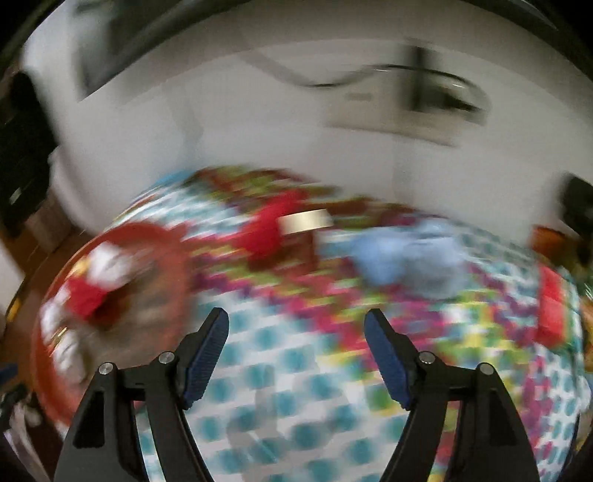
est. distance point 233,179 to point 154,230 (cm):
17
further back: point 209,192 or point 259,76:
point 209,192
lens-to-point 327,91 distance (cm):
23
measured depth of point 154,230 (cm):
29
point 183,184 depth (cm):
38
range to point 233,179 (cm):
38
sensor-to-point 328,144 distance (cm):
29
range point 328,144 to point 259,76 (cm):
14
